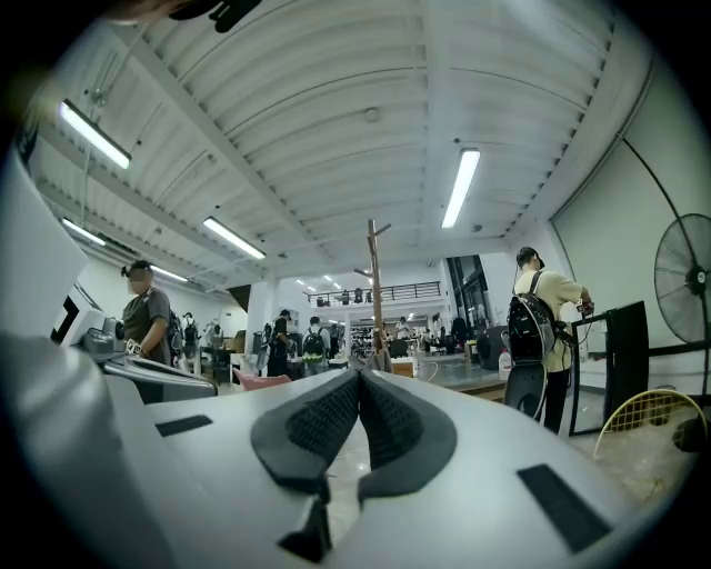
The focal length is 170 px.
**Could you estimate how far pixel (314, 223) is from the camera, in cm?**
Pixel (314, 223) sits 282.3 cm from the camera.

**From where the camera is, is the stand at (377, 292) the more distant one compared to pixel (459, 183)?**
No.

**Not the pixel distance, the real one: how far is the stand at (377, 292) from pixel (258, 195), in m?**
The real-world distance between the stand at (377, 292) and pixel (258, 195) is approximately 2.193 m.

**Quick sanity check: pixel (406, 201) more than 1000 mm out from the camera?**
Yes.

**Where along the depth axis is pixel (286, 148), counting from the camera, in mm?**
From the viewpoint of this photo, pixel (286, 148) is 1509 mm away.

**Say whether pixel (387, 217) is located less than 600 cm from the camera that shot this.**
Yes.

